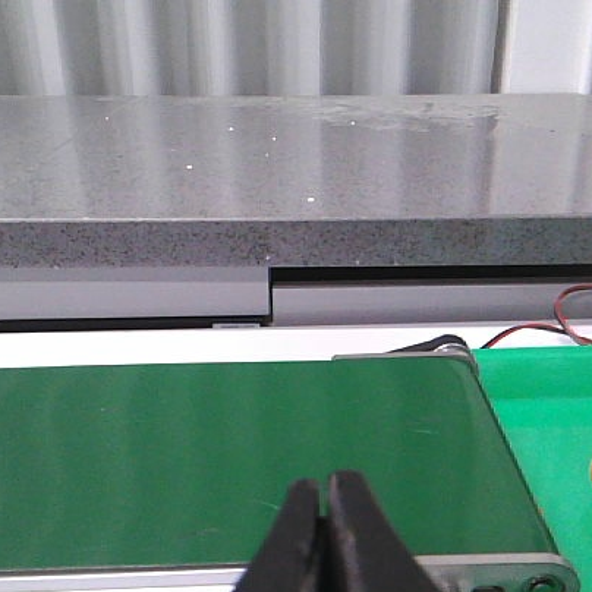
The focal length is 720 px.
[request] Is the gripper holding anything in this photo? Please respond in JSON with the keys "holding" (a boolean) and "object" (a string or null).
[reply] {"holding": false, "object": null}
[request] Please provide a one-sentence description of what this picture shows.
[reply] The picture shows dark gripper fingers over a flat, dark green surface with a metal edge, beside a brighter green area and in front of a speckled grey stone slab.
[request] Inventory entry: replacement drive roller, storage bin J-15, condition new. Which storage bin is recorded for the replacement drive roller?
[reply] Bin J-15
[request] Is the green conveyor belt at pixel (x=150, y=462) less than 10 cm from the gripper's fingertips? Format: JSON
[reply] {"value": false}
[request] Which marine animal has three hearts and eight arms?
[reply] The octopus
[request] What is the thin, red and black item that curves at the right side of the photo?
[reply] It appears to be a pair of electrical wires.
